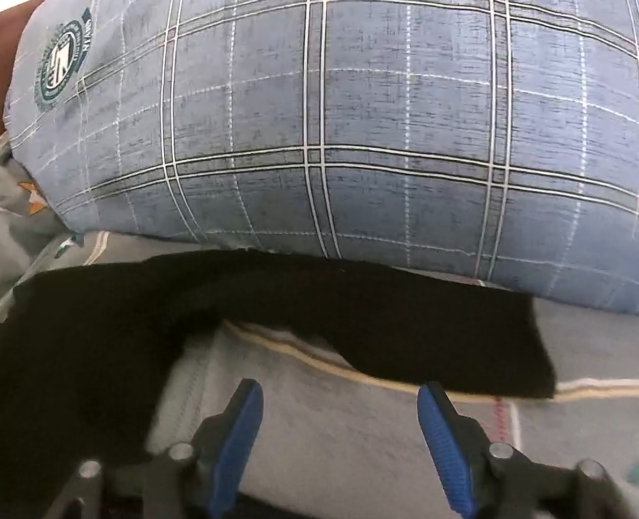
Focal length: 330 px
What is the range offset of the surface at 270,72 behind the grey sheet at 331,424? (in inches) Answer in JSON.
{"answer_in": 3.3}
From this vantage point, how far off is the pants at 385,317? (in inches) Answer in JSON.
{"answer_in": 9.3}
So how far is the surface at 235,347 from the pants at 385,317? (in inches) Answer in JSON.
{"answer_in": 4.4}
